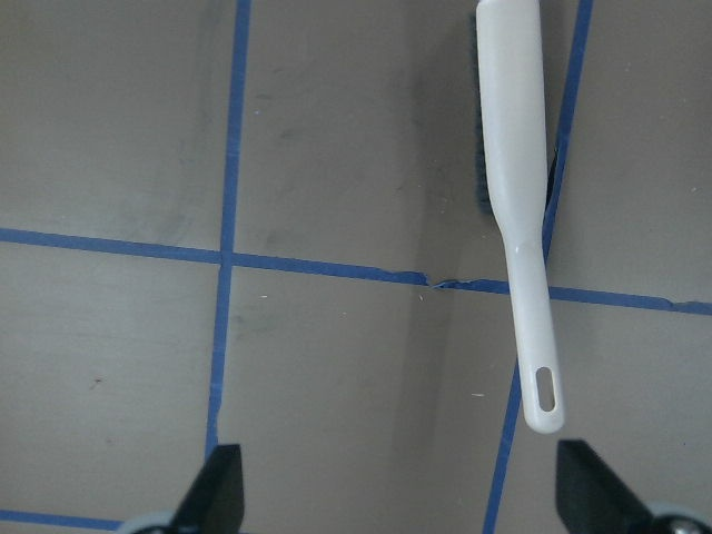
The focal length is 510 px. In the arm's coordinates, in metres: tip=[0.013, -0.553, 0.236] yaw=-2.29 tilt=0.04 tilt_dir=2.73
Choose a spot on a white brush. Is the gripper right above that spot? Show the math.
White brush: pixel (507, 22)
Where the gripper would land: (370, 301)
Offset right in the picture ≈ 0.083 m
Offset up in the picture ≈ 0.183 m
Picture right, in the arm's axes = (cos(yaw), sin(yaw)) = (cos(-2.29), sin(-2.29)) = (-0.659, -0.752)
Picture up, in the arm's axes = (-sin(yaw), cos(yaw)) = (0.752, -0.659)
Move = offset right × picture right + offset up × picture up = 0.083 × (-0.659, -0.752) + 0.183 × (0.752, -0.659) = (0.083, -0.183) m
Goal = tip + move = (0.013, -0.553) + (0.083, -0.183) = (0.096, -0.736) m
Distance to move = √(0.083² + (-0.183)²) = 0.201 m
Lined up (within 0.02 m)? 0.201 ≥ 0.02, so no
